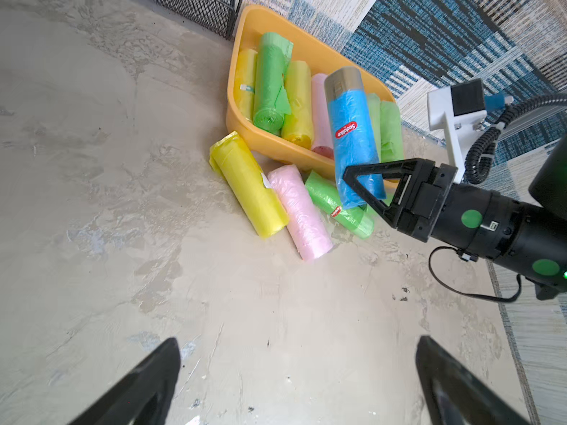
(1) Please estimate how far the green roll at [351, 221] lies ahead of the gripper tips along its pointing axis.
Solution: Around 28.8 cm
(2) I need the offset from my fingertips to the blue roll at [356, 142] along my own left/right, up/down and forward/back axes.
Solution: 6.7 cm right; 2.6 cm up; 22.5 cm forward
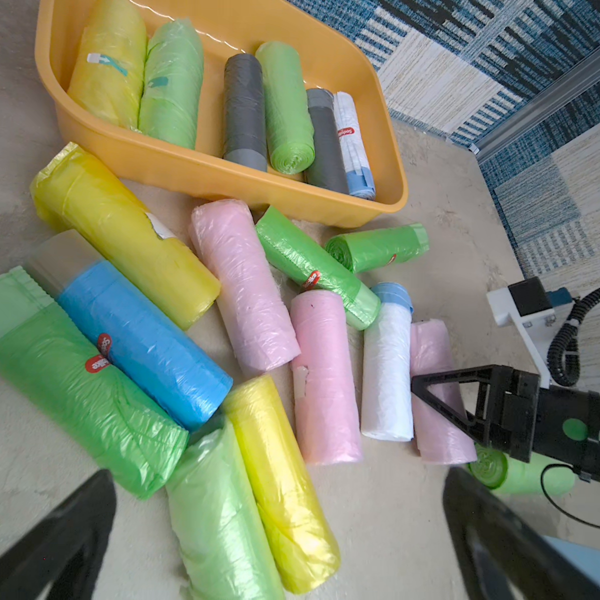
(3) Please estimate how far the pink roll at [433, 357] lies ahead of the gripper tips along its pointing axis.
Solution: Around 21.4 cm
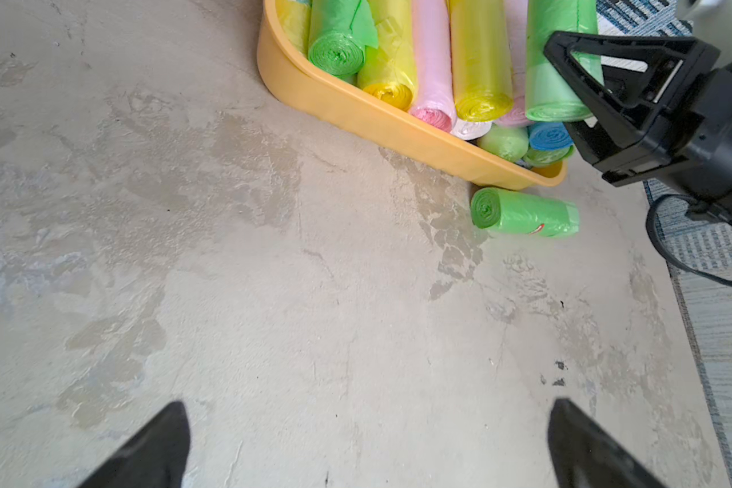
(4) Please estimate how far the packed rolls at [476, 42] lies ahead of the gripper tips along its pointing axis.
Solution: Around 27.9 cm
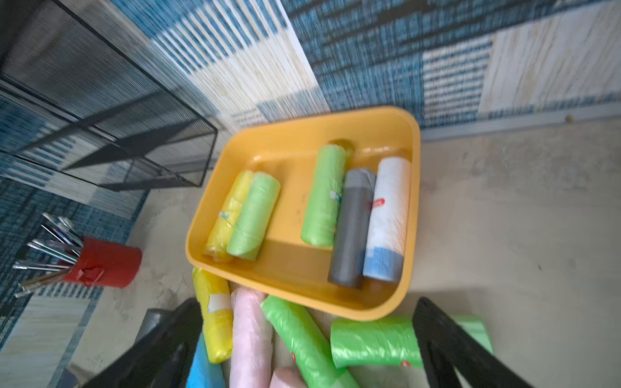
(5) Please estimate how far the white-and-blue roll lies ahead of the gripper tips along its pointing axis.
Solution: Around 16.2 cm
